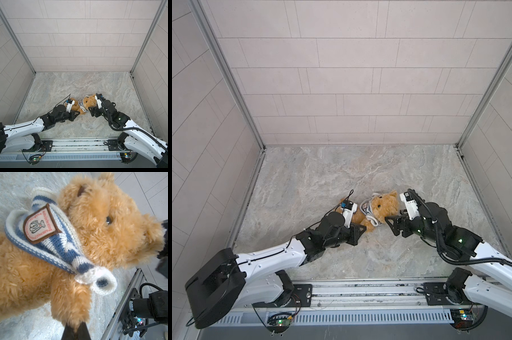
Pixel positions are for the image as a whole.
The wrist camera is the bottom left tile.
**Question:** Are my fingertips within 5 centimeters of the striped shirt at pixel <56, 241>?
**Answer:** no

